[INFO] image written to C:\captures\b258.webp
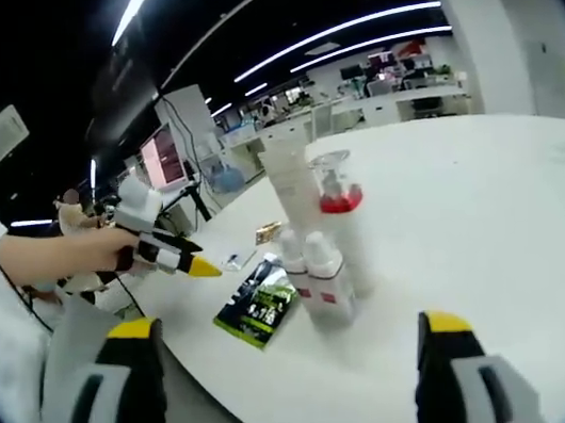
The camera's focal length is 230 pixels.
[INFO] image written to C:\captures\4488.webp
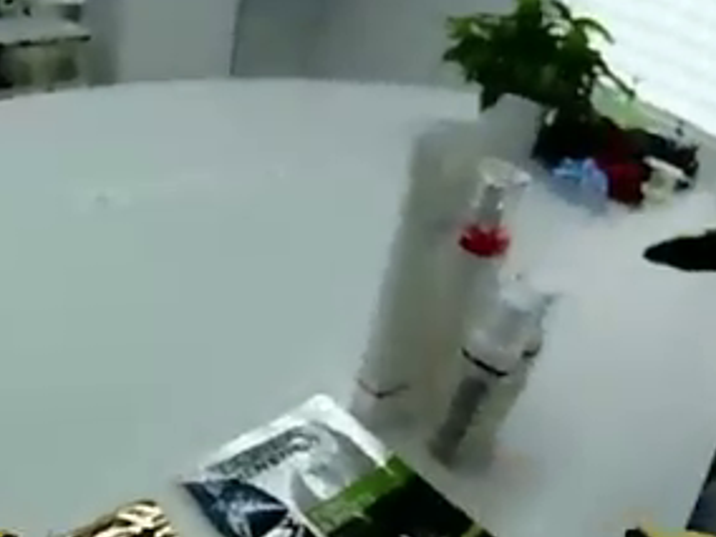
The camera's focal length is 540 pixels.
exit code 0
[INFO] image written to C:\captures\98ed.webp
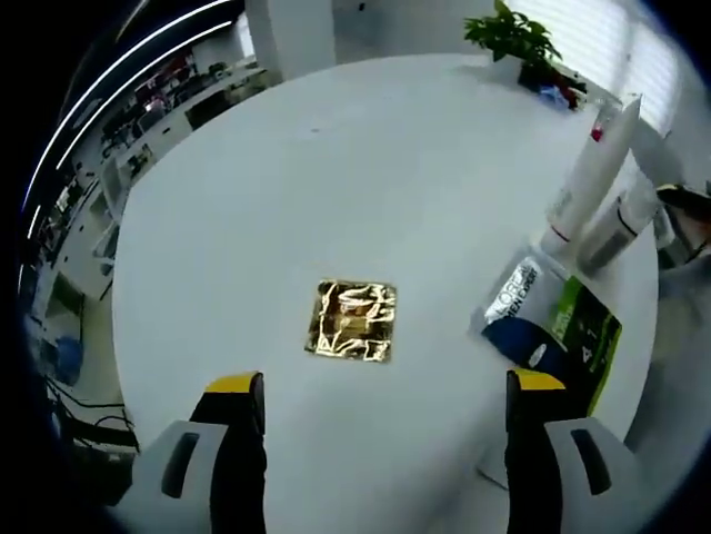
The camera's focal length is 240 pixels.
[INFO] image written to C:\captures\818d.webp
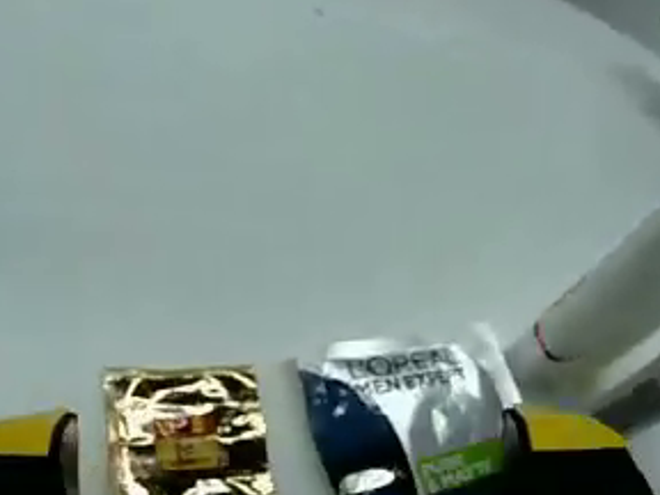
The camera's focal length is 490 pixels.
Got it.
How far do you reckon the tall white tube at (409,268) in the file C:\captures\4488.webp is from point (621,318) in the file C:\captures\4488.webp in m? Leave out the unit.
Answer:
0.387
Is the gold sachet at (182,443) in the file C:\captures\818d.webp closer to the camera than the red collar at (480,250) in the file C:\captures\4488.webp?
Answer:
yes
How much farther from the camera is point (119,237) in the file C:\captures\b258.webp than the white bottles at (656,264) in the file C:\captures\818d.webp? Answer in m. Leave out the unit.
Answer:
0.087
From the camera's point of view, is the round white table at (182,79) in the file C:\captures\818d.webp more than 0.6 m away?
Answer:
no
